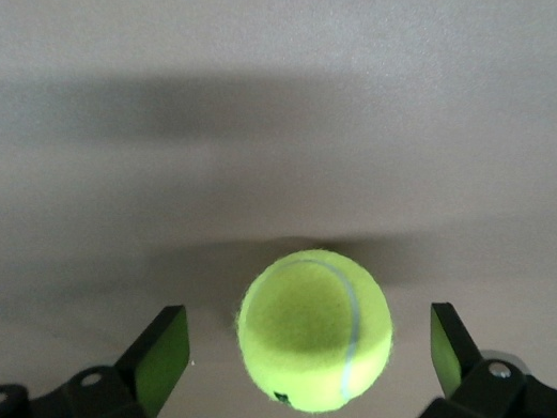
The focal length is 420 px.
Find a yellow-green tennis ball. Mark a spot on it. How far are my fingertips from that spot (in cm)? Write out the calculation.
Where the fingertips would meet: pixel (309, 313), depth ≈ 16.4 cm
Yellow-green tennis ball: pixel (314, 319), depth ≈ 16.1 cm
Forward = object depth - fingertip depth = 16.1 - 16.4 = -0.3 cm
Right of the fingertips ≈ 0.2 cm
Down from the fingertips ≈ 0.1 cm
Total distance = √(forward² + right² + down²) = √((-0.3)² + 0.2² + 0.1²) = 0.4 cm
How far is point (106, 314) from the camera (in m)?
0.20
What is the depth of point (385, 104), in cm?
19.7
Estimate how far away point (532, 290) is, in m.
0.23
